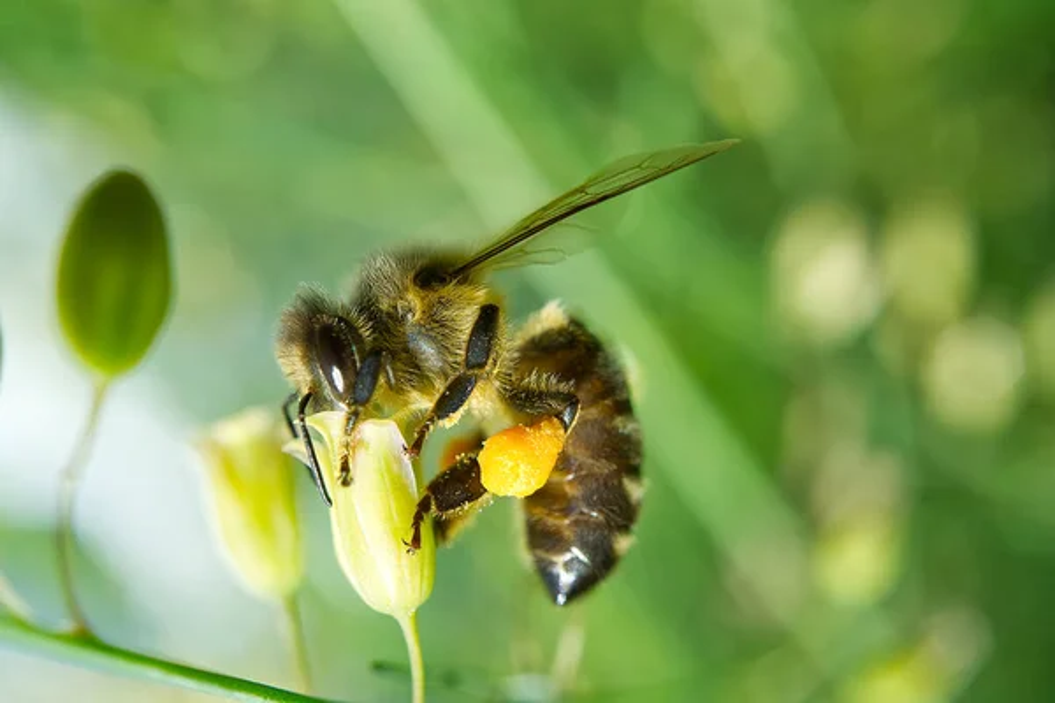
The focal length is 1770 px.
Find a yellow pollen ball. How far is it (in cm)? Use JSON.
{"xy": [521, 457], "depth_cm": 4.7}
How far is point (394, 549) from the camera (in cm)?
4.6
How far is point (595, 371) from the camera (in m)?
0.050
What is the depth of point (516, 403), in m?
0.049
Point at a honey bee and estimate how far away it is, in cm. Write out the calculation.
Pixel: (487, 376)
Endpoints: (305, 289), (639, 496)
Size in the image = √((639 − 305)² + (496 − 289)²) = 393 px
Physical size ≈ 1.1 cm
Distance from the camera = focal length × physical size ÷ size in the image = 1770 × 1.1 ÷ 393 = 5.0 cm
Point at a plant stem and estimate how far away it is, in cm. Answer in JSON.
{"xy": [69, 510], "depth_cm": 4.8}
